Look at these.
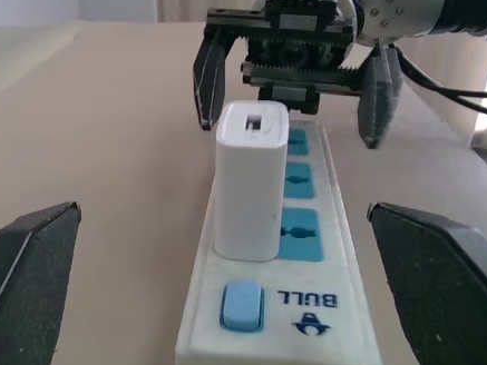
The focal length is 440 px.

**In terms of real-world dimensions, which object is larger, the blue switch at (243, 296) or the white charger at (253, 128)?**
the white charger

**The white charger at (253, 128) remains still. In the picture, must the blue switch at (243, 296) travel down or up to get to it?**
up

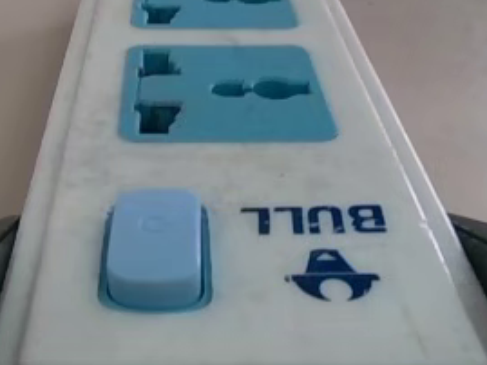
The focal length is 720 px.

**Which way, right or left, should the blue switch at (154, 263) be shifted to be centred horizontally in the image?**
right

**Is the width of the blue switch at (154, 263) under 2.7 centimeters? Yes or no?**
yes

